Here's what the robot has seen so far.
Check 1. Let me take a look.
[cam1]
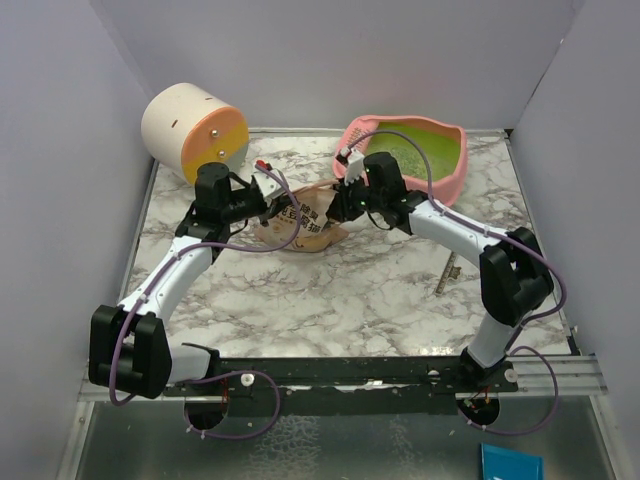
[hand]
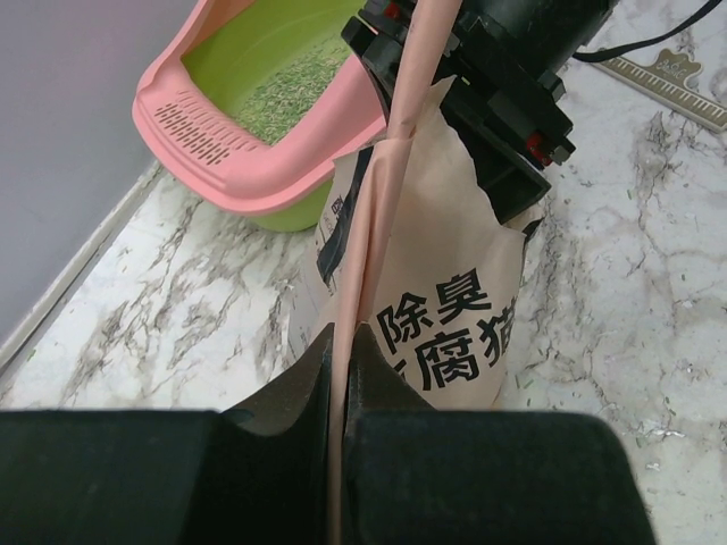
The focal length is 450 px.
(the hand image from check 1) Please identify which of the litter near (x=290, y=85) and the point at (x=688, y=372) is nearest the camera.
the point at (x=688, y=372)
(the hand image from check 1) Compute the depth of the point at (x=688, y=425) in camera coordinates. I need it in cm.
30.2 cm
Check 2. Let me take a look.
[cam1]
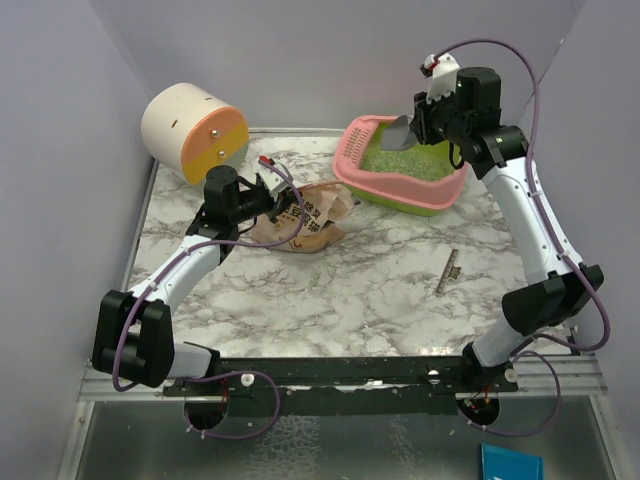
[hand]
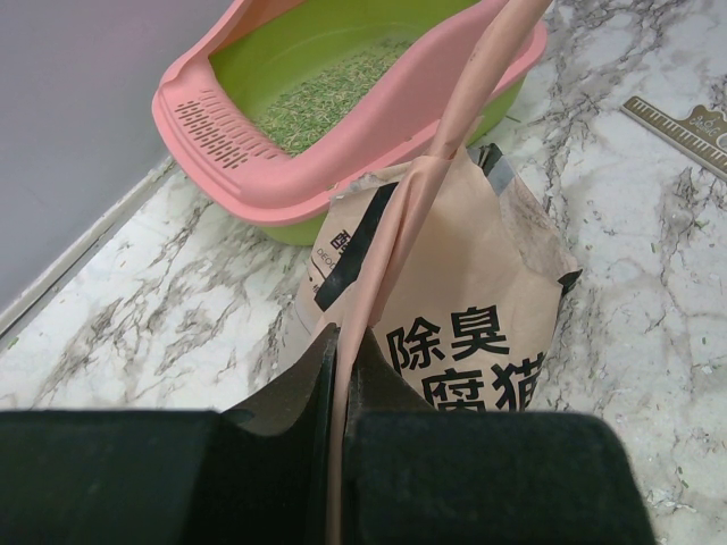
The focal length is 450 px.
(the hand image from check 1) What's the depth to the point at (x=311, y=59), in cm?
56.5 cm
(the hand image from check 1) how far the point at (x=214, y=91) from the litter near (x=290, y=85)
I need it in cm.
9.1 cm
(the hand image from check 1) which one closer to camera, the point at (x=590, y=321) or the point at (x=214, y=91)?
the point at (x=590, y=321)
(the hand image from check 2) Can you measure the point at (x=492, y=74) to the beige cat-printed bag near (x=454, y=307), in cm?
8.9 cm
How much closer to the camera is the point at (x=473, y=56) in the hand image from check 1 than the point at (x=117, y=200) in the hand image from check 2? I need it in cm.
36.3 cm
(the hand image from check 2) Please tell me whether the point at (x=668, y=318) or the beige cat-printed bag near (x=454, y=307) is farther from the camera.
the point at (x=668, y=318)
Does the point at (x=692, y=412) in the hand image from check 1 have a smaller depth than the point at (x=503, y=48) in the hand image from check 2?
no
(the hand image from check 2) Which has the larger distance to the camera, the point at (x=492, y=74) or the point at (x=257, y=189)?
the point at (x=257, y=189)
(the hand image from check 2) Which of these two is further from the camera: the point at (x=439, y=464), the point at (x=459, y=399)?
the point at (x=459, y=399)
